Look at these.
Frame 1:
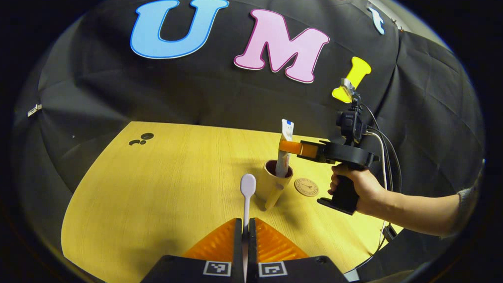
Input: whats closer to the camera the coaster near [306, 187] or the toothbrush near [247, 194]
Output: The toothbrush
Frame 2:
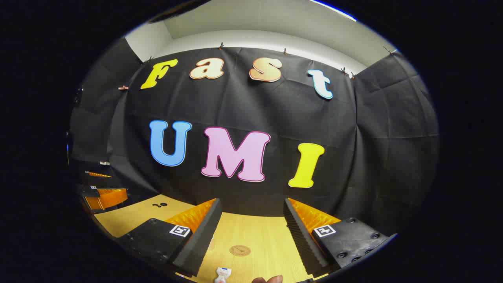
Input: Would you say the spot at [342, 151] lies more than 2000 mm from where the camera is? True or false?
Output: False
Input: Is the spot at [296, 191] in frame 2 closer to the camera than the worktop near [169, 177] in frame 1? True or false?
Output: False
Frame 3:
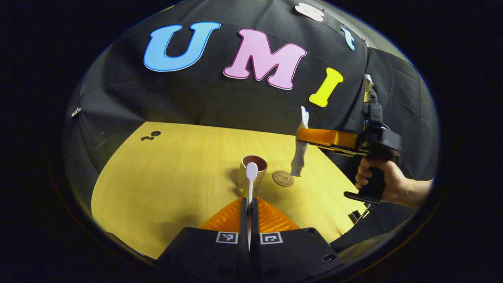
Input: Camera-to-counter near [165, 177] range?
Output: About 316 mm
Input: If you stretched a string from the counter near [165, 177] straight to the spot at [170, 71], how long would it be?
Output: About 477 mm
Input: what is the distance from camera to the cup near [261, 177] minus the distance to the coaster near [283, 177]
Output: About -107 mm
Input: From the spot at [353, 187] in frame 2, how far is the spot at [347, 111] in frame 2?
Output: About 614 mm
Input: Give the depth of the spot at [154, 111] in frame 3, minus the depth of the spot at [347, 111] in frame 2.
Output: -172 mm
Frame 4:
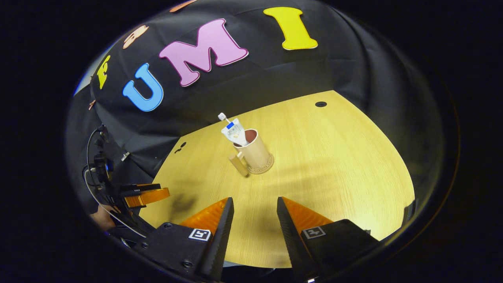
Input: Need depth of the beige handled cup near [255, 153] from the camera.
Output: About 327 mm
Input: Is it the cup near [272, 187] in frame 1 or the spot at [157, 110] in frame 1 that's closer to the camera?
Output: The cup near [272, 187] in frame 1
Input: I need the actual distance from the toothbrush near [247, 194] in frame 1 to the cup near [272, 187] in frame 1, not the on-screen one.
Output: About 205 mm
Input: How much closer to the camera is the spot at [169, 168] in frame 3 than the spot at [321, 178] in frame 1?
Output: 198 mm
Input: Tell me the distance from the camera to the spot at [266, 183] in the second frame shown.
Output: About 683 mm
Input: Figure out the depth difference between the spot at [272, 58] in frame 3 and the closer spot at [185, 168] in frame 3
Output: About 57 mm
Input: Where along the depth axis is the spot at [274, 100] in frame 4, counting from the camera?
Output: About 632 mm
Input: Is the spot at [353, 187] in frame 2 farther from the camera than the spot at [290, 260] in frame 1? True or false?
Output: True
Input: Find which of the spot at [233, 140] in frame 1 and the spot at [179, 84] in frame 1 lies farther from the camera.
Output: The spot at [233, 140] in frame 1
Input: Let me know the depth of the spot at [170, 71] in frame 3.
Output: About 369 mm
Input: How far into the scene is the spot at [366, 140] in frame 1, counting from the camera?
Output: About 927 mm
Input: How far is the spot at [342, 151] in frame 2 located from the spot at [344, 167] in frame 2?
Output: About 130 mm
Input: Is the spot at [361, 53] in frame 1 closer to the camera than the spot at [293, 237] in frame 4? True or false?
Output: False
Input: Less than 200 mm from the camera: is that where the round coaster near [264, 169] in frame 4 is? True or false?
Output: False
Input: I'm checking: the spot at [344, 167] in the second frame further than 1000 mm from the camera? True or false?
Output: False
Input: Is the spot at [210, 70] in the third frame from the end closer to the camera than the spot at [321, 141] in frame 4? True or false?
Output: False
